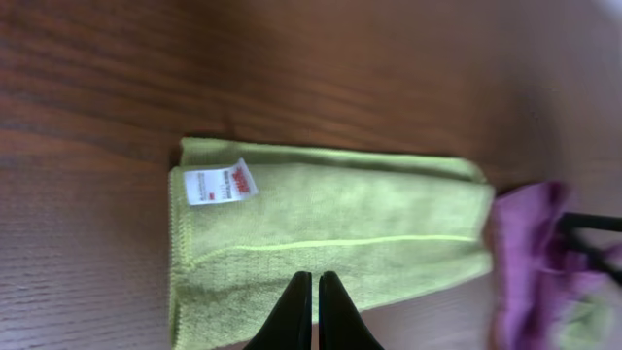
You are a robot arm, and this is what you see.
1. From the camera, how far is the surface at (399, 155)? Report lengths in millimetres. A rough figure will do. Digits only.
295
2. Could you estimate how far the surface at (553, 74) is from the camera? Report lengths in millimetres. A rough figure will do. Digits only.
481
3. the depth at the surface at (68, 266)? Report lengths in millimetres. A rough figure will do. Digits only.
161
